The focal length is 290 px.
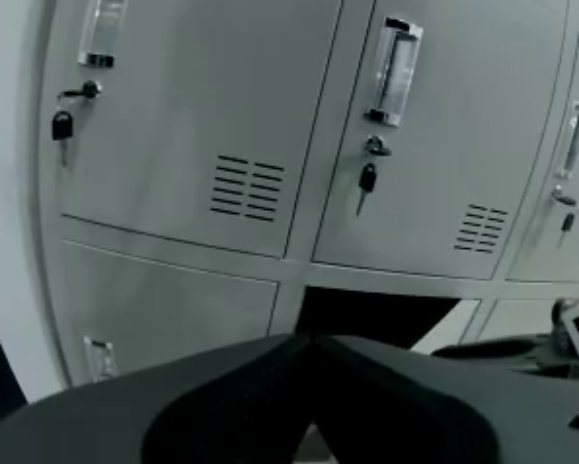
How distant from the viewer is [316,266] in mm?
329

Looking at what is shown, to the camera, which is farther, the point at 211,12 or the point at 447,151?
the point at 447,151

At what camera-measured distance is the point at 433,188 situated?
12.20 inches

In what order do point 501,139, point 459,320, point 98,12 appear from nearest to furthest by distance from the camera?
1. point 98,12
2. point 501,139
3. point 459,320

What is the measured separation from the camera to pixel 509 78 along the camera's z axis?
0.264 metres

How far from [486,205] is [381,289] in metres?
0.170

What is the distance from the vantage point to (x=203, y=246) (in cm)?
31.3

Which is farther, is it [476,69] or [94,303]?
[94,303]

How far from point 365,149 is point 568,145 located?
31.5 centimetres

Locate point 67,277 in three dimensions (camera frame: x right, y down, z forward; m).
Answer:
(-0.259, 0.062, 0.310)

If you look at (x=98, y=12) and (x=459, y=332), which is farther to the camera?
(x=459, y=332)

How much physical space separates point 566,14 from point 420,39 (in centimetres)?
24.8

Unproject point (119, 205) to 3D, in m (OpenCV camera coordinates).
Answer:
(-0.179, -0.023, 0.292)

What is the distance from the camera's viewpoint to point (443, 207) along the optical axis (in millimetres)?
319

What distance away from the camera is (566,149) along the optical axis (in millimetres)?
300

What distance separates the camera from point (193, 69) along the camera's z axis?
0.256m

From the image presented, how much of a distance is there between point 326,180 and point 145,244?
0.205 meters

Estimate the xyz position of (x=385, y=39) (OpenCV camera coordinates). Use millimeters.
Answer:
(96, -195, 249)

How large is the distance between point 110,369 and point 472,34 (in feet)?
1.983

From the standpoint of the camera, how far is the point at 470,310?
37.3cm

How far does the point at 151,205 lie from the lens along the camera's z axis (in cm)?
29.5

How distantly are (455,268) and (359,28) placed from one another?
311mm

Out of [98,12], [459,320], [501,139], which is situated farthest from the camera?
[459,320]
